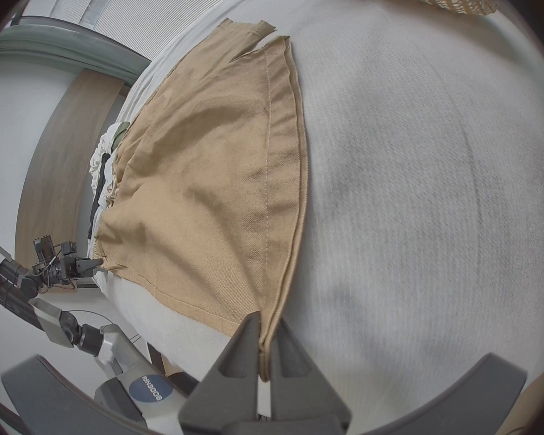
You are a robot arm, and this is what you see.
In this image, the depth of the spot at (195, 307) is roughly 11.3 cm.
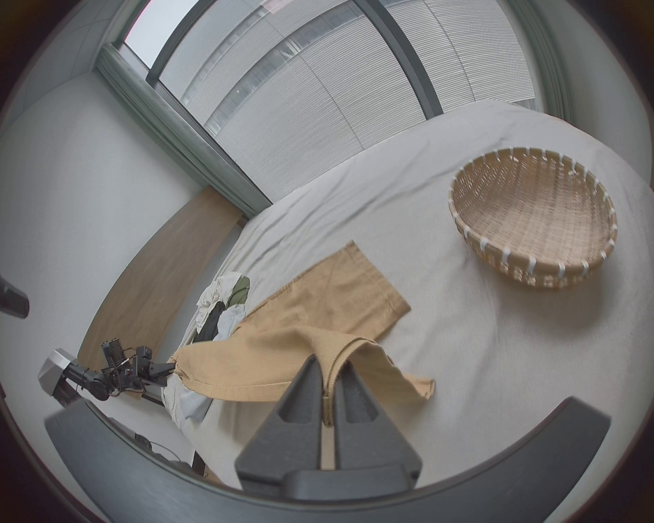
In this image, the depth of the spot at (362, 164) is roughly 78.6 cm.
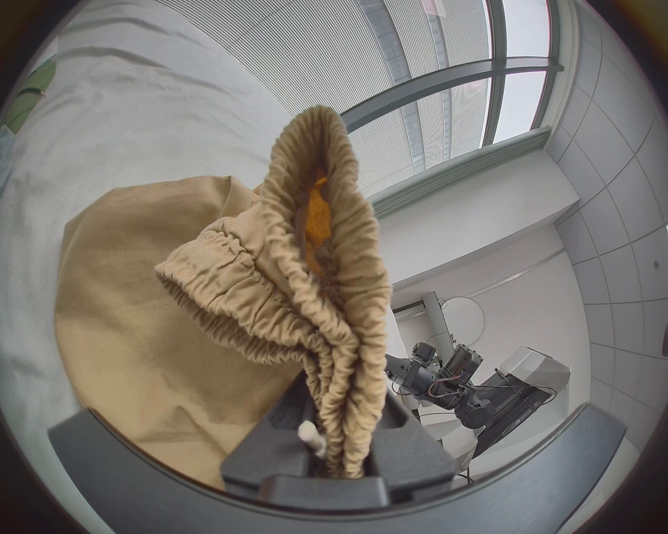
In this image, the depth of the spot at (415, 248) is roughly 178.1 cm.
